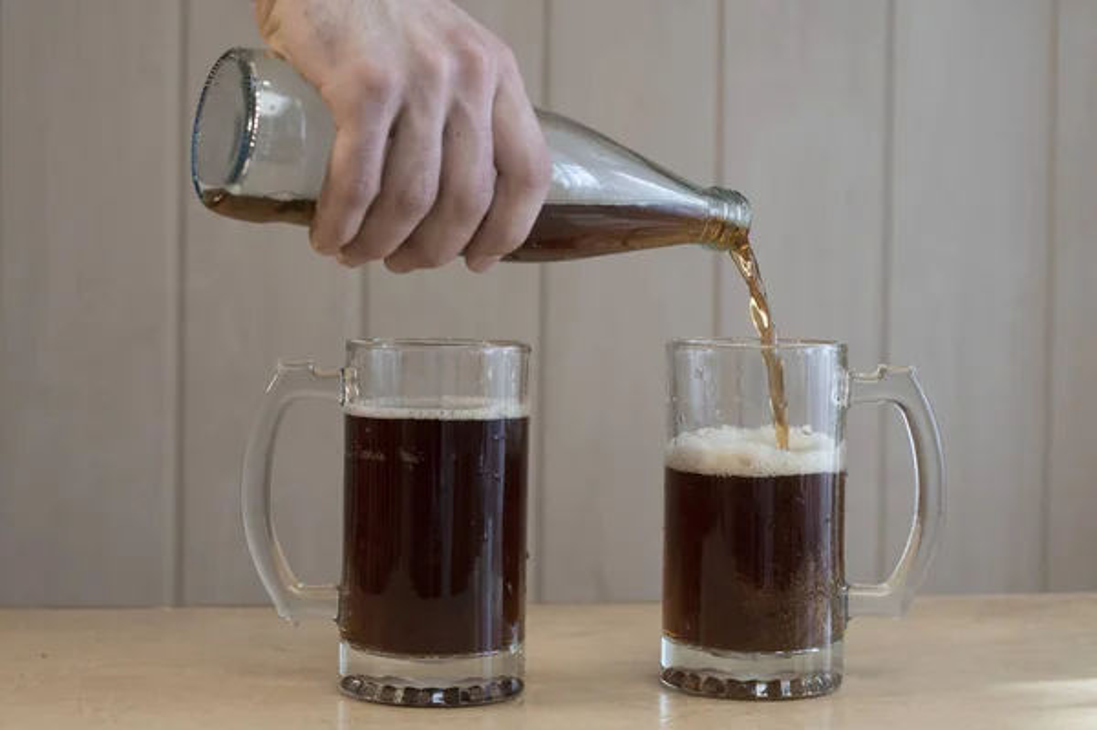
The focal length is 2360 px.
the mug handle located at (x=260, y=489) depth (from camera): 40.3 inches
estimated depth of the mug base located at (x=432, y=677): 38.7 inches
camera depth of the spot at (x=394, y=121): 36.0 inches
viewer distance to the spot at (x=695, y=540): 39.8 inches
the spot at (x=467, y=621) depth: 38.7 inches
the spot at (x=220, y=147) depth: 37.5 inches
